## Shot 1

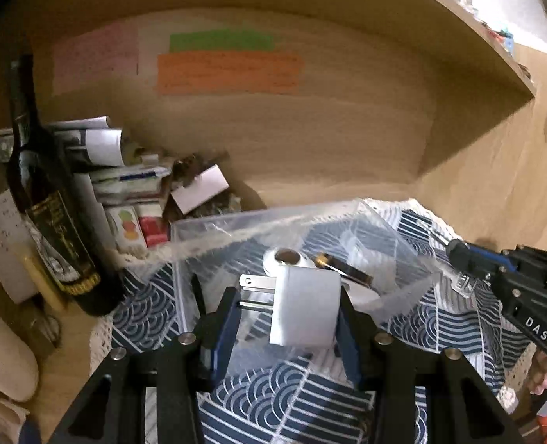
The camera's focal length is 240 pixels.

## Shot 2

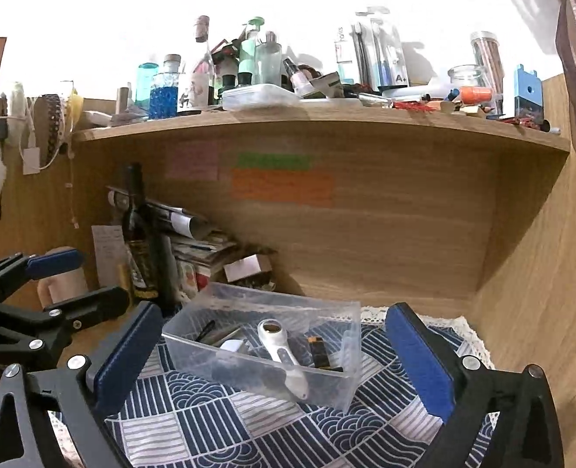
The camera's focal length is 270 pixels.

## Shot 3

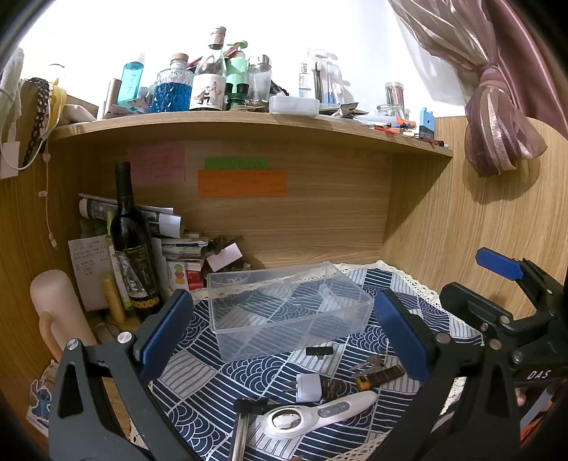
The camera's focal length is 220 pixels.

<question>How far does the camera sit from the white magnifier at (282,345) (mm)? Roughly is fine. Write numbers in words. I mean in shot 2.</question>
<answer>three hundred sixty-eight millimetres</answer>
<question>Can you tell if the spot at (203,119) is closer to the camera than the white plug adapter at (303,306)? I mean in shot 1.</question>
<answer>no</answer>
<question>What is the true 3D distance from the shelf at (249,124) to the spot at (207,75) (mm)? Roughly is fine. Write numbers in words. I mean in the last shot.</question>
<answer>one hundred five millimetres</answer>
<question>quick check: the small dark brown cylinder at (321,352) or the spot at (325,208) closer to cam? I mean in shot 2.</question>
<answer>the small dark brown cylinder at (321,352)</answer>
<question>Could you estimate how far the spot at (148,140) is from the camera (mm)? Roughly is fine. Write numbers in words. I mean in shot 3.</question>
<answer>three hundred sixty-six millimetres</answer>
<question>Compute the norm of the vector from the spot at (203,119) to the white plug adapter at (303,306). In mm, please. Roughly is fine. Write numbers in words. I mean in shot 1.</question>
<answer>three hundred three millimetres</answer>
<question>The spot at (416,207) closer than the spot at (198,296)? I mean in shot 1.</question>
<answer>no</answer>
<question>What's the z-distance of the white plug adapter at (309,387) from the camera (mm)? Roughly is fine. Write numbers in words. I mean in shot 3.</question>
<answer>two hundred seven millimetres</answer>
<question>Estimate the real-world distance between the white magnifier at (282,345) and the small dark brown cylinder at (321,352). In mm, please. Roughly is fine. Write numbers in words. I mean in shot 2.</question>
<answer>sixty millimetres</answer>
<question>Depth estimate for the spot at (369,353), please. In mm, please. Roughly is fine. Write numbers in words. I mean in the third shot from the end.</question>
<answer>sixty-nine millimetres</answer>
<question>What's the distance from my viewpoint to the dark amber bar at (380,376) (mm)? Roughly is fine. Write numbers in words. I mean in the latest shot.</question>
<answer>two hundred thirty-seven millimetres</answer>
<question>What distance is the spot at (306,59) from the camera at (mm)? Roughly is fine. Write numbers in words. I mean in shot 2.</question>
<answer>four hundred thirty-two millimetres</answer>
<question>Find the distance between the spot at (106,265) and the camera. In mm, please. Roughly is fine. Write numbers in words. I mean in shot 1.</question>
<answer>two hundred twenty-eight millimetres</answer>
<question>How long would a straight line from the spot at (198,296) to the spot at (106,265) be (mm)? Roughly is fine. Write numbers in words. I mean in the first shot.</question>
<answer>one hundred nineteen millimetres</answer>
